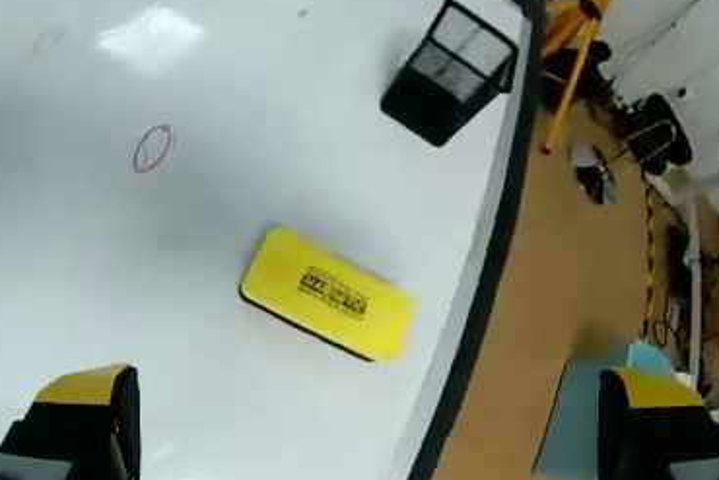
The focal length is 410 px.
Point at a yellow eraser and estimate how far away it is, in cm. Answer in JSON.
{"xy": [296, 280], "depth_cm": 24.5}
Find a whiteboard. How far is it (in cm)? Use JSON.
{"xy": [45, 203], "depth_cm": 21.7}
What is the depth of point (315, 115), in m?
0.336
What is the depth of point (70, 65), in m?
0.260
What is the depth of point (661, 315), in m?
1.696
